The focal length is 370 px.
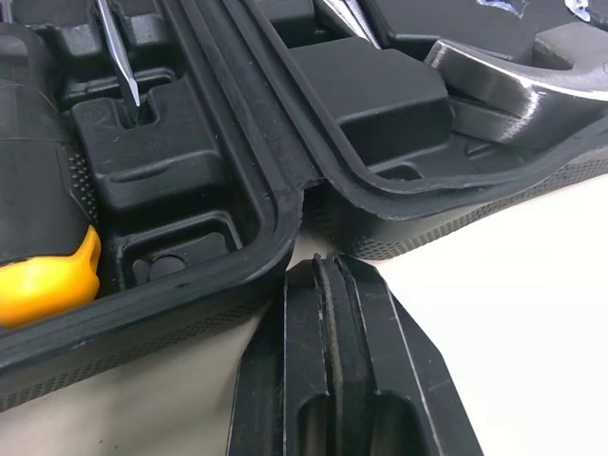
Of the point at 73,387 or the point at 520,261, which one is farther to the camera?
the point at 520,261

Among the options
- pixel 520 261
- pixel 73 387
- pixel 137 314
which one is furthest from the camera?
pixel 520 261

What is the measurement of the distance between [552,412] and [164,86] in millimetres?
135

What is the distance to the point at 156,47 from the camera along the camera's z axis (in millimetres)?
122

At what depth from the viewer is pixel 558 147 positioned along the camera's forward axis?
4.03 inches

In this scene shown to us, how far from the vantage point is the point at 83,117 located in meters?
0.10

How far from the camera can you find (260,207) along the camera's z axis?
0.08 meters

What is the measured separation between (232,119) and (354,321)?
0.199 feet

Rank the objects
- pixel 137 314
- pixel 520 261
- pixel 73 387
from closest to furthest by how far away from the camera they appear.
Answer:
pixel 137 314
pixel 73 387
pixel 520 261

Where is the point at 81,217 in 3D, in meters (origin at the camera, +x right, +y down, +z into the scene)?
(-0.047, -0.002, 0.079)

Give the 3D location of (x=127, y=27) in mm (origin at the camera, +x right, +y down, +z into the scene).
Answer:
(-58, -66, 123)

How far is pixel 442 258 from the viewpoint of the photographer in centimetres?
10.9

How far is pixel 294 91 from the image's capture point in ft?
0.33

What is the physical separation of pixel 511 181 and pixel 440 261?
0.03 m

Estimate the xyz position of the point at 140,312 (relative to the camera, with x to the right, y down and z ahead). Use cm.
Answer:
(-2.8, 1.5, 6.3)

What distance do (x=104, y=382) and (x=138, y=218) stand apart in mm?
39

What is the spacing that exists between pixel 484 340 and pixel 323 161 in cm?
6.4

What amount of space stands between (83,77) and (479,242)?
132 mm

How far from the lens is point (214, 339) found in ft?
0.31

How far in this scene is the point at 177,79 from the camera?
12.0 centimetres

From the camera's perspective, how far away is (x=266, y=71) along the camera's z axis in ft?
0.34

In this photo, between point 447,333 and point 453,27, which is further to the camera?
point 453,27
